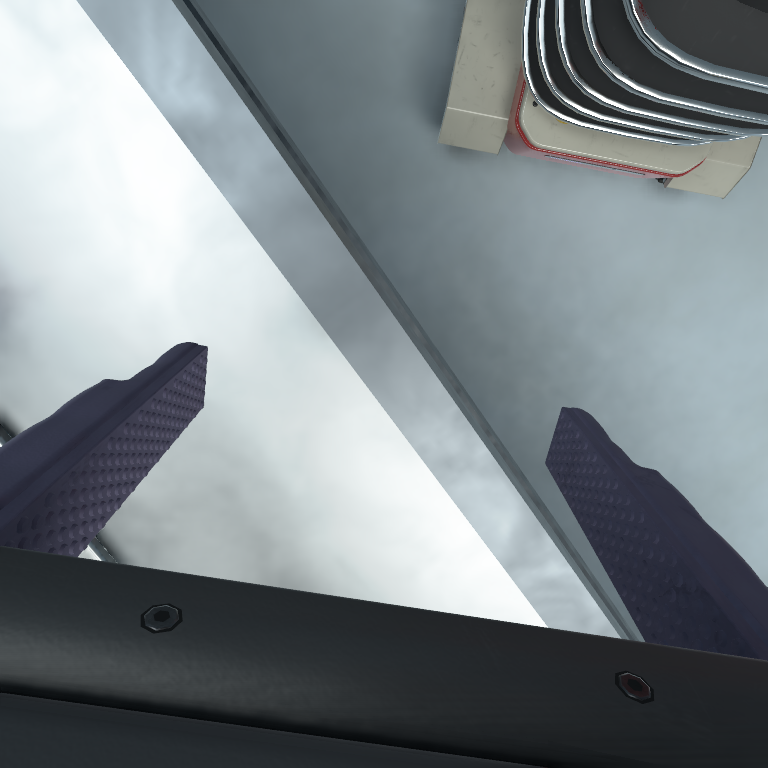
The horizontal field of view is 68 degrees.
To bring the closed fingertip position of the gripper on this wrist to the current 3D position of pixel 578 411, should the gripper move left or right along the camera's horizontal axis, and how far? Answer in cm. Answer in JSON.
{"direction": "right", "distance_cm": 7.0}

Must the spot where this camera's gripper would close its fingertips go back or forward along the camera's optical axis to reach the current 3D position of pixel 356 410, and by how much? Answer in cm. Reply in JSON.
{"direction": "forward", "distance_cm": 9.2}

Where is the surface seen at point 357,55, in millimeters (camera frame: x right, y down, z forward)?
(-47, -577, 994)

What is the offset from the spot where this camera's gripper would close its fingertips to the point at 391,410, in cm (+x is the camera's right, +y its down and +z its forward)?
(0.4, 0.5, 6.5)

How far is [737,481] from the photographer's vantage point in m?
1.272

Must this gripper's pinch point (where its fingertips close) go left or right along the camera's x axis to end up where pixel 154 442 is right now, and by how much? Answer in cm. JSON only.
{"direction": "left", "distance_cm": 6.4}

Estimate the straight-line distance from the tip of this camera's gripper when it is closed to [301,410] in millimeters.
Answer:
102

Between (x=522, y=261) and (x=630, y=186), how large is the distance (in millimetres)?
237

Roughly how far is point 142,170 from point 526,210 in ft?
3.064

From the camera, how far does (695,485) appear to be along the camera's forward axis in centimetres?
127.6

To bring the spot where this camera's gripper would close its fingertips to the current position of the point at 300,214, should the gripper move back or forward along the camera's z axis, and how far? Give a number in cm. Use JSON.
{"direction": "forward", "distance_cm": 3.5}

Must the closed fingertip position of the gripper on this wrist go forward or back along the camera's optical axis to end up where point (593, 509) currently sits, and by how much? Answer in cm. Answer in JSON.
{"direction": "back", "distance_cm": 4.0}

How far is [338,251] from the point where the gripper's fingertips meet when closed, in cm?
8.0

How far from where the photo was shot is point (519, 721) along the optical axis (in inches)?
2.47

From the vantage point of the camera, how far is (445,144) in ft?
3.418

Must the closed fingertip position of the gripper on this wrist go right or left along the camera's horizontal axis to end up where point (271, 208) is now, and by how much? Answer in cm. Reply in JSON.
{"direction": "left", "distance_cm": 4.8}

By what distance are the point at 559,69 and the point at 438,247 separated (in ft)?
1.455

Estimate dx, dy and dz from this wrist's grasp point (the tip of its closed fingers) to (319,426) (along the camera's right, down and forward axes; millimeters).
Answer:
(-34, 15, 95)

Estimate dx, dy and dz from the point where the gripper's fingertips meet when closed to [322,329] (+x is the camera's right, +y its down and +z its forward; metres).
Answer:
(-0.030, -0.036, 0.077)

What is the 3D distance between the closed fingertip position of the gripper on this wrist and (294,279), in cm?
8.1
